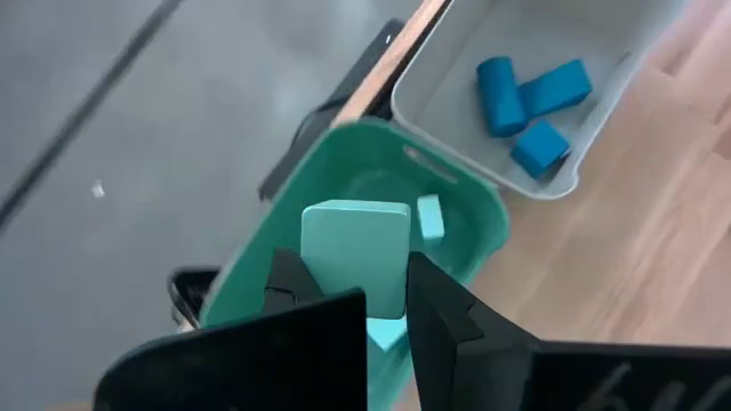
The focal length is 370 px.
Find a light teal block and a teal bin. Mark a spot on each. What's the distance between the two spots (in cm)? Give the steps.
Light teal block: at (427, 203), depth ≈ 26.3 cm
Teal bin: at (367, 163), depth ≈ 32.0 cm
Offset across the image ≈ 5.6 cm
Depth offset = 32.0 − 26.3 = 5.7 cm
Straight-line distance = √(offset across the image² + depth offset²) = √(5.6² + 5.7²) = 8.0 cm
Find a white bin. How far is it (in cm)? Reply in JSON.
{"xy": [544, 32], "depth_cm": 33.5}
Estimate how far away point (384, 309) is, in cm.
10.0
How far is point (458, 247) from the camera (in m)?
0.311
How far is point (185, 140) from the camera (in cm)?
137.3
